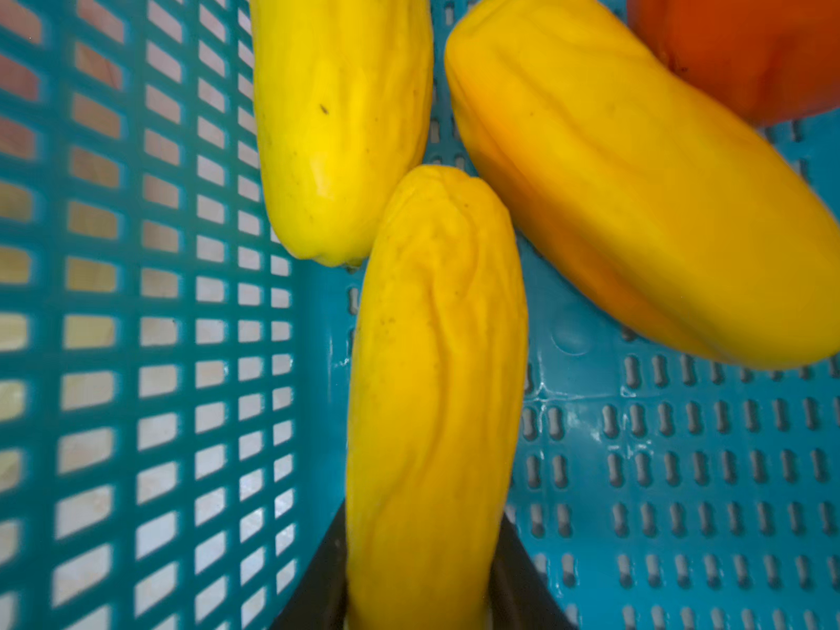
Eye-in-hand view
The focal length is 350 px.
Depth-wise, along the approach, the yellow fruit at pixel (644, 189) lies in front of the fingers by 1.7 cm.
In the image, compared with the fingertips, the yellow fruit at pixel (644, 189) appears higher.
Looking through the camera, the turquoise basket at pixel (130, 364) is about 7.8 cm away.
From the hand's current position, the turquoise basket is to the left.
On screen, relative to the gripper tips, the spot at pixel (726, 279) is higher.
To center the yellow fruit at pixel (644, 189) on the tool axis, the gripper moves 4.9 cm to the right and 7.5 cm up.
